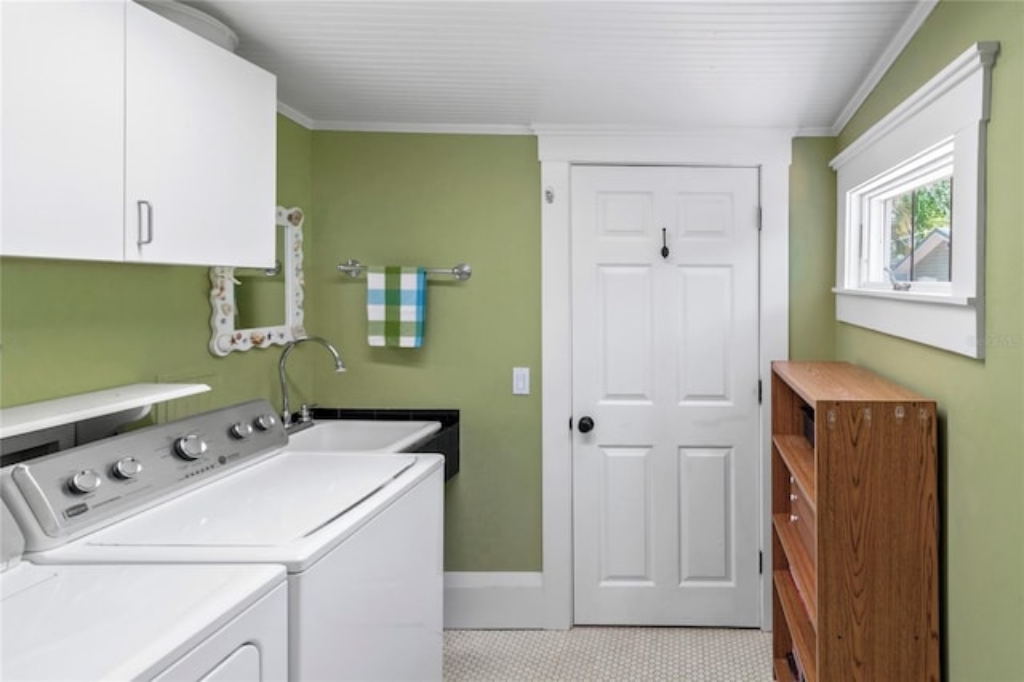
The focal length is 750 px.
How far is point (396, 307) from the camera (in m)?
3.12
